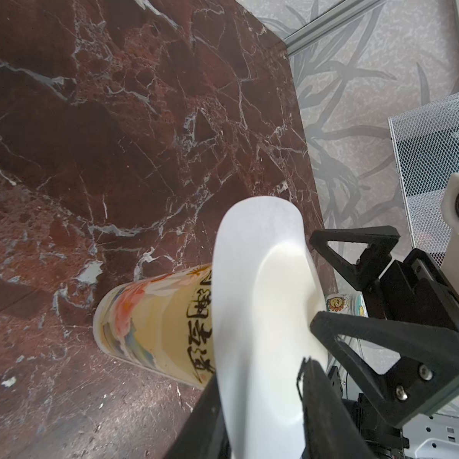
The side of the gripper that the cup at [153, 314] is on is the left.
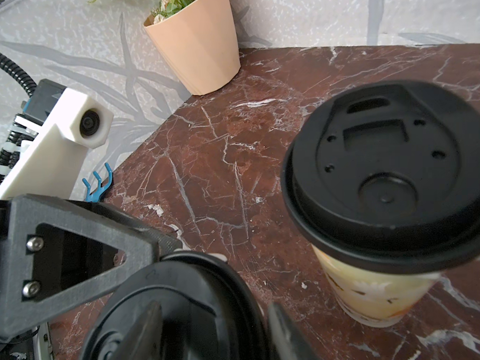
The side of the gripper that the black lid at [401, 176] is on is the right.
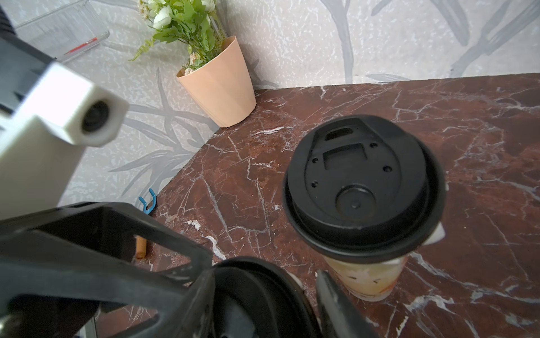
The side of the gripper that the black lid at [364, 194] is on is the right.
